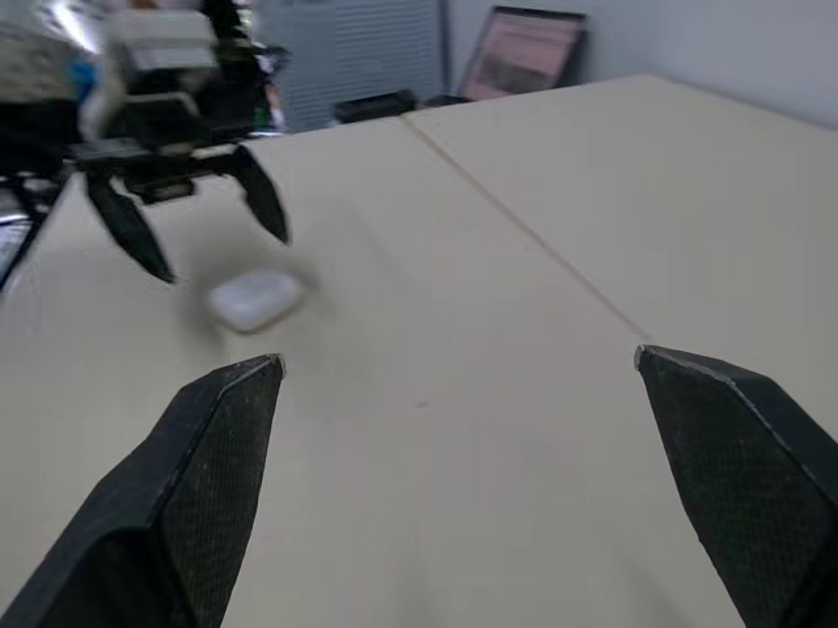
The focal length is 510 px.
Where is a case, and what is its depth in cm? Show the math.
Pixel: (255, 298)
Opposite edges: (214, 318), (299, 279)
Apparent size = √((299 − 214)² + (318 − 279)²) = 94 px
Real size ≈ 6.6 cm
Depth = focal length × real size ÷ apparent size = 510 × 6.6 ÷ 94 = 35.8 cm
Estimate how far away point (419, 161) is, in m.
0.575
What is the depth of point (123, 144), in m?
0.278
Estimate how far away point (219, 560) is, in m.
0.069
